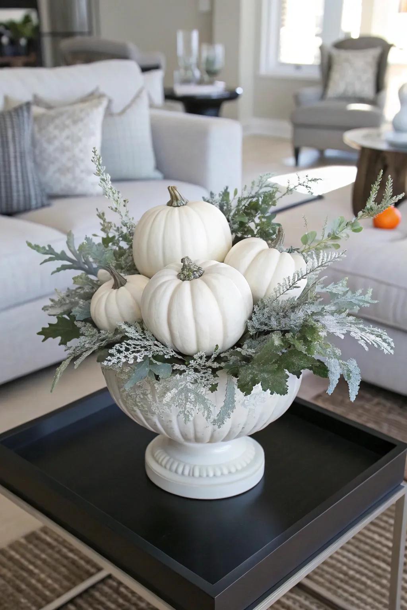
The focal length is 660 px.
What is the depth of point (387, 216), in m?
2.230
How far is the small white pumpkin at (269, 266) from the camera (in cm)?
91.8
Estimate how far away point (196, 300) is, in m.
0.865
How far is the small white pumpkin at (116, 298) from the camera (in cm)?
94.5
